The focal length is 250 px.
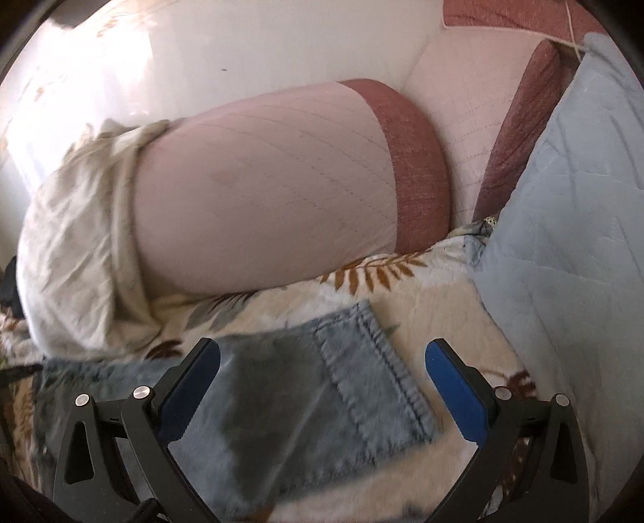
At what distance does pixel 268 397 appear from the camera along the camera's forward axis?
195 millimetres

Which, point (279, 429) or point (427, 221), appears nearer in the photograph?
point (279, 429)

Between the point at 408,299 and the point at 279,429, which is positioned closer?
the point at 279,429

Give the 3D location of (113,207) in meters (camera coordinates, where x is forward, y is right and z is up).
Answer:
(0.234, -0.274, 0.080)

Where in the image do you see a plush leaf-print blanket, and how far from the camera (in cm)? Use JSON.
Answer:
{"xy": [403, 318], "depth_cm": 24.1}

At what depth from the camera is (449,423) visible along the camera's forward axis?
0.517 ft

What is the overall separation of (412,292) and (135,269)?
0.351 meters

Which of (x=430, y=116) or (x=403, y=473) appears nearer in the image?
(x=403, y=473)

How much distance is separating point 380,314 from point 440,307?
67 millimetres

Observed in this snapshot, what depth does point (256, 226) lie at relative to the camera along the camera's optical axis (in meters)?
0.274

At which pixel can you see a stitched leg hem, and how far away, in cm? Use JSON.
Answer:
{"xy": [387, 382], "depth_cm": 19.6}

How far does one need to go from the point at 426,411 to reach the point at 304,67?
1.868 feet

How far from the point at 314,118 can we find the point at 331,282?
0.201 m

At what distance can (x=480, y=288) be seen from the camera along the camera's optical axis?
0.768ft

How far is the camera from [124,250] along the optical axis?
0.819 ft

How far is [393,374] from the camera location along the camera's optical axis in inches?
7.89

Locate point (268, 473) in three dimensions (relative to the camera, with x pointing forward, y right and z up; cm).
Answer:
(14.0, -4.1, -16.0)

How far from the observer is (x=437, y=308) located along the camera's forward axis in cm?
24.1

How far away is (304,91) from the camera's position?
292 mm
